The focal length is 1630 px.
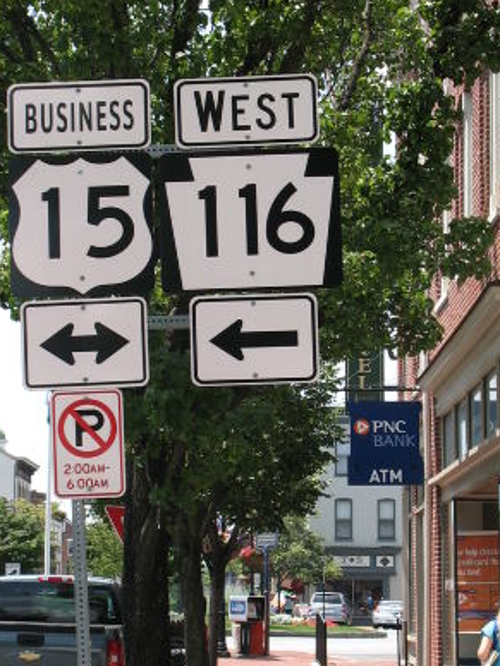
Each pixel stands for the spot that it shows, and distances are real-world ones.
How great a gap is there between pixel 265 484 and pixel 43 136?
73.2ft

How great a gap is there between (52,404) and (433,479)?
1785cm

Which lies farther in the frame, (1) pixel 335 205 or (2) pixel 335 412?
(2) pixel 335 412

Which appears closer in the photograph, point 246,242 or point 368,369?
point 246,242

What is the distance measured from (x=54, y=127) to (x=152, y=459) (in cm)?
243

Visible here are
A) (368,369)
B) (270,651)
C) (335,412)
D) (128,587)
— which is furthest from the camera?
(270,651)

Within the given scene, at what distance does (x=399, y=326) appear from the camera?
14.9 m

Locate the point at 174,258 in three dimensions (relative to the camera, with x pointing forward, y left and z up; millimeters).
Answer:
(7286, 337, 332)

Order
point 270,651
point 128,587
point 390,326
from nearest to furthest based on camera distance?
1. point 128,587
2. point 390,326
3. point 270,651

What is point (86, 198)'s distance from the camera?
7202 millimetres

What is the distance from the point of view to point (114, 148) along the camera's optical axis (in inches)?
286

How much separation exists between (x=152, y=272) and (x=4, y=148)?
2362 millimetres

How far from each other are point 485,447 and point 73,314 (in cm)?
1167

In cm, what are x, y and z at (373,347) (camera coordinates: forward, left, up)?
(1385, -105, -13)

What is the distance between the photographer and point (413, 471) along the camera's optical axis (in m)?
22.7

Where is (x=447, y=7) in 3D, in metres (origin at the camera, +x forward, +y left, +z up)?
(9.79, -1.17, 1.92)

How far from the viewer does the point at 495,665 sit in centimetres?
1397

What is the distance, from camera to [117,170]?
725 centimetres

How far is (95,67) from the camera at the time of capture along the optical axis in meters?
9.14

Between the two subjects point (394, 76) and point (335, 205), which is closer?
point (335, 205)

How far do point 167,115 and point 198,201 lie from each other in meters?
2.74

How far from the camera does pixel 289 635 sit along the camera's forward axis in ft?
198

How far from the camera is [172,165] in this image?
743 centimetres
